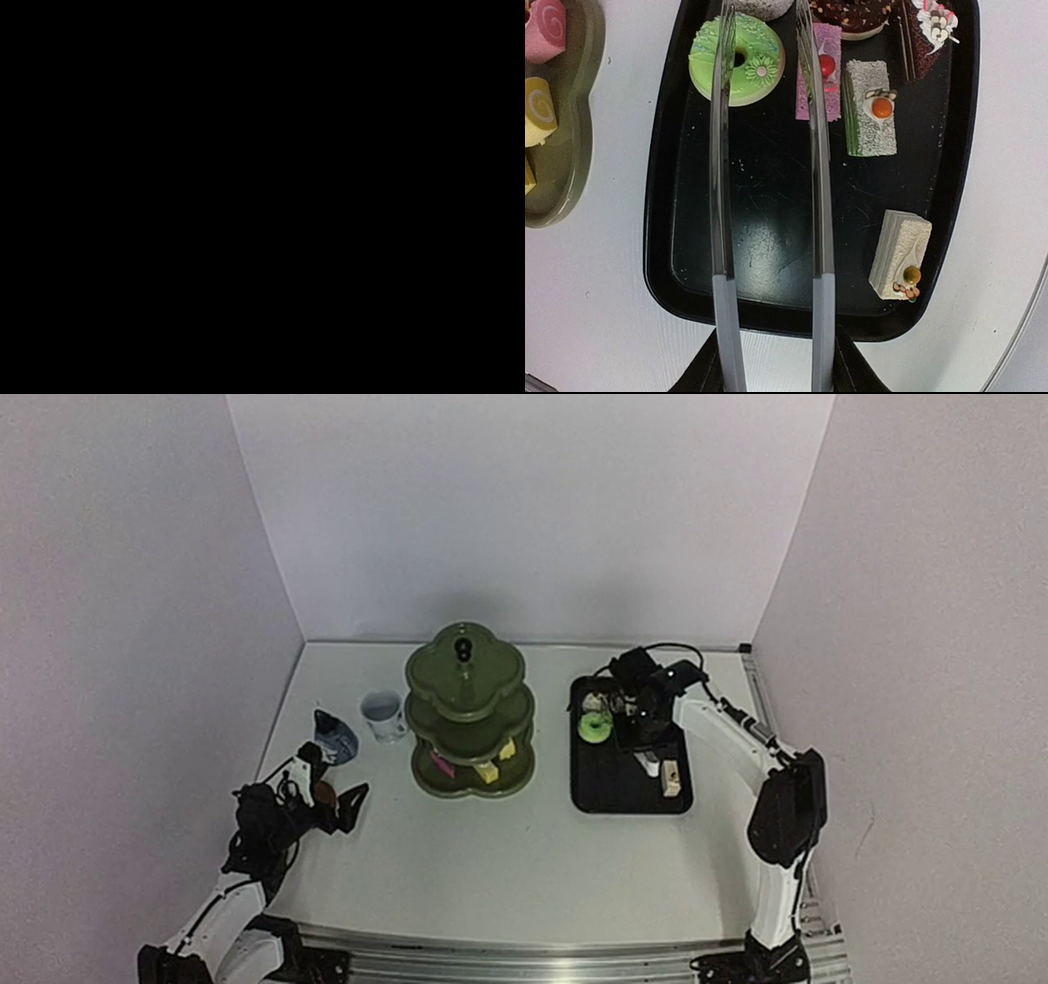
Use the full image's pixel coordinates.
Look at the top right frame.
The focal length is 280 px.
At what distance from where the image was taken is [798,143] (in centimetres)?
20.9

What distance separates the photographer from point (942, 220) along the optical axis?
0.204 m

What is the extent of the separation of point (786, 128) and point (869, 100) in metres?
0.067

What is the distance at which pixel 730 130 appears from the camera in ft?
0.677

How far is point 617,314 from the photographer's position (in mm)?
236

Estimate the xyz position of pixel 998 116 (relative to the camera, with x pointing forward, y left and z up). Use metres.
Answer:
(0.206, -0.208, 0.077)

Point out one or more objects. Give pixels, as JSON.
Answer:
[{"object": "green doughnut", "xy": [739, 60]}]

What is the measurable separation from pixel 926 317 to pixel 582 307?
360 millimetres

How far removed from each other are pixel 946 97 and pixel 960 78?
0.022m

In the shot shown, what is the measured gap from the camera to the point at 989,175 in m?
0.215

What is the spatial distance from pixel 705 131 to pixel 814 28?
0.110 meters

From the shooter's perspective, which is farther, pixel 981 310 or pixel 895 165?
pixel 981 310

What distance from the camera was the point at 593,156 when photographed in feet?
0.684

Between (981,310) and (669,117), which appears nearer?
(669,117)

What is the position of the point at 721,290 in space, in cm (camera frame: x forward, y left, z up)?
(7.6, 1.7, -2.7)

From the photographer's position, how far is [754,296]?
0.757 ft

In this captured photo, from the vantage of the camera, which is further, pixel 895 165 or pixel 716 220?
pixel 895 165

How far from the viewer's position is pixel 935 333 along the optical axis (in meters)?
0.244
